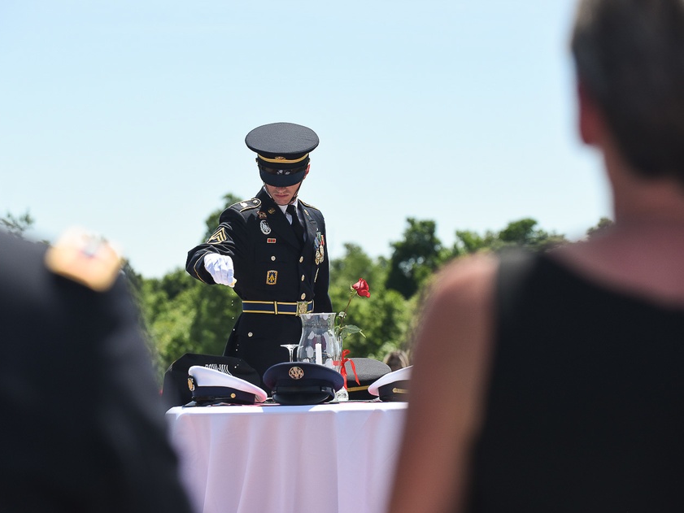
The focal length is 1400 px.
(1) What's the camera depth reading for the black service cap at (x=302, y=383)?
[a] 0.7 m [b] 2.2 m [c] 4.1 m [d] 1.2 m
Solution: [c]
(2) Looking at this photo, what's the depth of the clear glass vase at (x=321, y=344)?
[a] 16.0 m [b] 4.4 m [c] 8.4 m
Solution: [b]
(3) Tell me the distance from the viewpoint to the spot at (x=681, y=69).
[a] 0.5 m [b] 2.6 m [c] 0.8 m [d] 1.4 m
Solution: [b]
(4) What's the camera's distance to the spot at (x=478, y=319)?
[a] 5.1 m [b] 2.6 m [c] 20.6 m [d] 10.3 m
Solution: [b]
(5) What distance separates the spot at (x=6, y=311) from the camera?
[a] 2.5 m [b] 10.4 m [c] 21.3 m [d] 5.0 m
Solution: [a]
